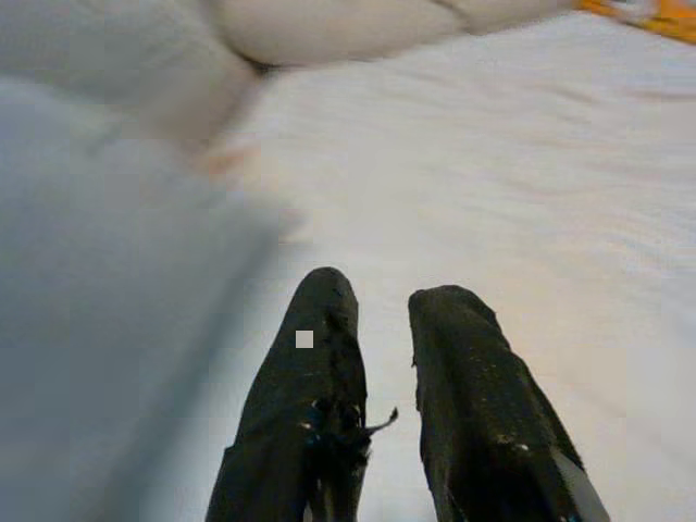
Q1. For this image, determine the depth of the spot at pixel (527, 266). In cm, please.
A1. 33.5

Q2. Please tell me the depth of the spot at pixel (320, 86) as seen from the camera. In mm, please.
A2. 802

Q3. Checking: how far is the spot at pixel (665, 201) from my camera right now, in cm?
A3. 37.2

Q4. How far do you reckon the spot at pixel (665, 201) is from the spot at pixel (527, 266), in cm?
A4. 14.6

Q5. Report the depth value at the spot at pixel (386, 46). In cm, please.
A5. 89.1

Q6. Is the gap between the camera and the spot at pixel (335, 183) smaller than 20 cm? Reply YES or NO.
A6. NO

